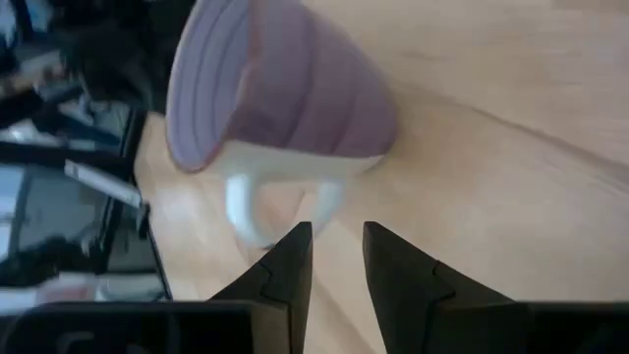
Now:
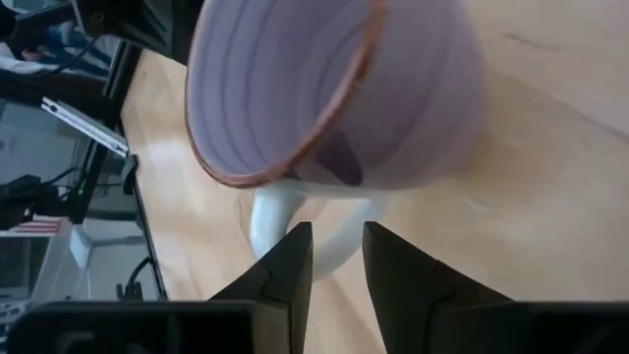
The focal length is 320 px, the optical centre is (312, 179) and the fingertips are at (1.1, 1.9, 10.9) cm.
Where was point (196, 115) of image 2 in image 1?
[172, 127]
